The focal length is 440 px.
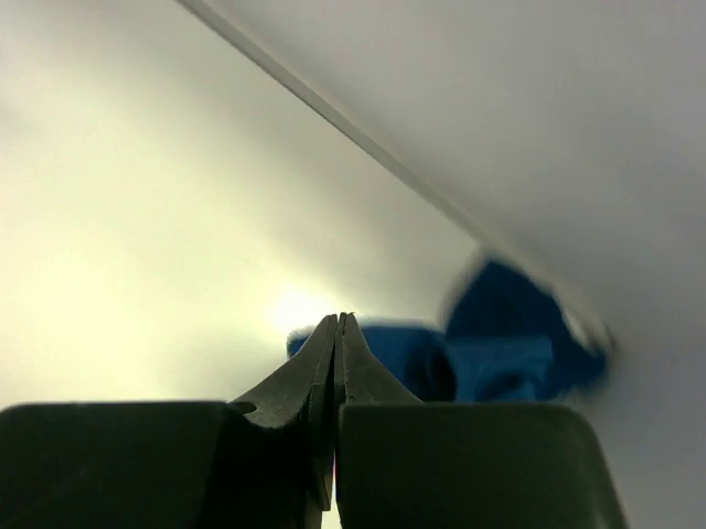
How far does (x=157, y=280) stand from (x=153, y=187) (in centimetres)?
12.7

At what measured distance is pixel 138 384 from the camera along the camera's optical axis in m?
0.510

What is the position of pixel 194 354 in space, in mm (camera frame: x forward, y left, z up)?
(534, 197, -106)

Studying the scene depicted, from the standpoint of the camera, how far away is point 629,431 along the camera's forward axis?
0.574 metres

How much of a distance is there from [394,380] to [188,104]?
63.5cm

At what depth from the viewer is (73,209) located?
0.541 metres

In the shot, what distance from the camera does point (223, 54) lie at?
65.1 centimetres

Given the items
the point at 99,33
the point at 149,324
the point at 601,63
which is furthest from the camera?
the point at 99,33

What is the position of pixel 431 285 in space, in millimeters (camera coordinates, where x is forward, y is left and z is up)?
(638, -112, -27)

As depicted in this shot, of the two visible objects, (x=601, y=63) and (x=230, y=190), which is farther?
(x=230, y=190)

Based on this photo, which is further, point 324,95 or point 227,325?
point 324,95

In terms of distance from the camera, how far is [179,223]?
570 mm

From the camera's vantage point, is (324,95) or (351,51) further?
(324,95)

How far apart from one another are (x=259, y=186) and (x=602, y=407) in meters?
0.593

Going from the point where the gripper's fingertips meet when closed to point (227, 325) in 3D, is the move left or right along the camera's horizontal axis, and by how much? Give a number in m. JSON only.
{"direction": "left", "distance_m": 0.156}

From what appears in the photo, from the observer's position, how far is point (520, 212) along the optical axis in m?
0.609

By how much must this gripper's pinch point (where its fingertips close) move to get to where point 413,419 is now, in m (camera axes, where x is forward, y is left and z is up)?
(-0.116, -0.010, 0.008)

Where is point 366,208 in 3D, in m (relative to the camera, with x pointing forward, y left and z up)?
(0.644, -0.017, 0.087)

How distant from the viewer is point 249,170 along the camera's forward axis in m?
0.614

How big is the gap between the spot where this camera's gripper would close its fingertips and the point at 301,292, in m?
0.443

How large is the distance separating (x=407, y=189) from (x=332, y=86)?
0.626 ft

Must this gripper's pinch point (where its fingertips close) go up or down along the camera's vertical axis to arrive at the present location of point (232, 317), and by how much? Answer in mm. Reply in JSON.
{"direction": "down", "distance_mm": 45}

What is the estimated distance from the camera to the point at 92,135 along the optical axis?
0.571 metres

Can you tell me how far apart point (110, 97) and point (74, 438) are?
68.6cm

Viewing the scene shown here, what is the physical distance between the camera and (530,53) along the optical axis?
1.444 ft

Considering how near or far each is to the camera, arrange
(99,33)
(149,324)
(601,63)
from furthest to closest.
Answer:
(99,33) → (149,324) → (601,63)
